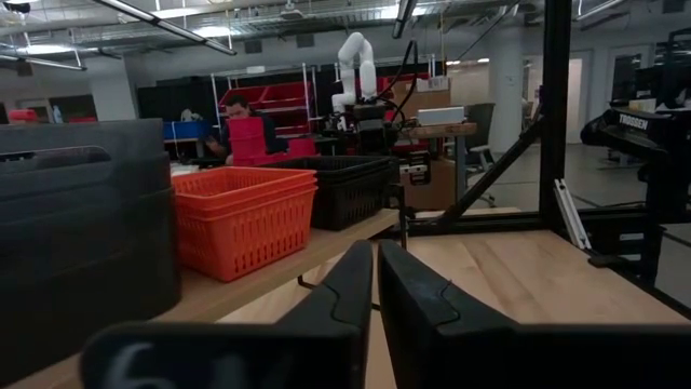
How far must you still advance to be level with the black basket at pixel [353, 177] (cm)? 25.2
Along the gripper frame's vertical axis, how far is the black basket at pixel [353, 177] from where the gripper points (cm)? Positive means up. -4.9
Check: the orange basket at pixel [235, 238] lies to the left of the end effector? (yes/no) Yes.
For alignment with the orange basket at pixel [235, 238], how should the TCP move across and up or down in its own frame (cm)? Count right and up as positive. (-9.7, -6.6)
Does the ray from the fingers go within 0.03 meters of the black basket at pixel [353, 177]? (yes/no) No.
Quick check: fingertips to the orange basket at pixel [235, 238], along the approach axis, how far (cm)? 14.5
